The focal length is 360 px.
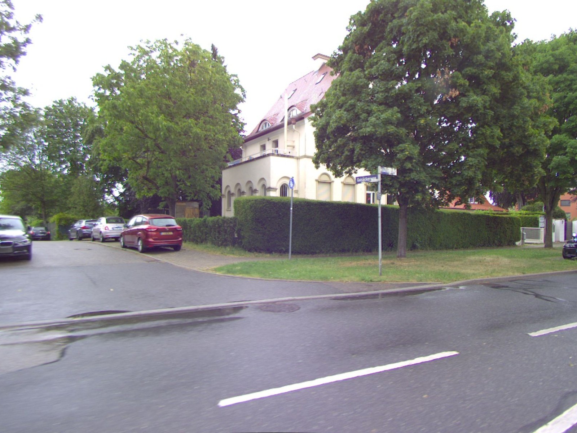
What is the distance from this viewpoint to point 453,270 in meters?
10.9

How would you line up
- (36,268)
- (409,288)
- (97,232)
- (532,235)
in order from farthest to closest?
(532,235), (97,232), (36,268), (409,288)

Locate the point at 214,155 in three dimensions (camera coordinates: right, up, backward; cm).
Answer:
(-483, 381, -2292)

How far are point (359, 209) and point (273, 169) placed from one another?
8.99 metres

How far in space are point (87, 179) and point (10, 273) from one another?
3080 centimetres

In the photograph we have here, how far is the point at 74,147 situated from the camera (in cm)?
4037

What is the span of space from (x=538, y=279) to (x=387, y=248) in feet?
29.7

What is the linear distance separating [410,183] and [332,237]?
605 cm

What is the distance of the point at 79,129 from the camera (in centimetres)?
4012

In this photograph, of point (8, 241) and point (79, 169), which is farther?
point (79, 169)

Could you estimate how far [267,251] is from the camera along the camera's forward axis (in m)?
15.5

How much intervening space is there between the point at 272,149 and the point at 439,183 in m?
19.2

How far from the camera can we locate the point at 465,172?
10901 mm

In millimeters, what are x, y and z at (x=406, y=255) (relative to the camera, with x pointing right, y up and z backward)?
(4920, -1575, -14965)

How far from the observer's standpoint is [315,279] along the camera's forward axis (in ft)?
31.2

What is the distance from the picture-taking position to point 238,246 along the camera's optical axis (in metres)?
16.0

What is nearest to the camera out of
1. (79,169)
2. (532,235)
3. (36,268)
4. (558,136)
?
(36,268)

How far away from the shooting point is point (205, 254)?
1438cm

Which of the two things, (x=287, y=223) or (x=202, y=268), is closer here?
(x=202, y=268)

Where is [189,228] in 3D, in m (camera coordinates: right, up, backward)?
(-5.06, -0.59, -17.99)

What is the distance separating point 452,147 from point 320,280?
589 centimetres

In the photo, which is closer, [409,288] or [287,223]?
[409,288]

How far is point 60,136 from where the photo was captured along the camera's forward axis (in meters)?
41.1
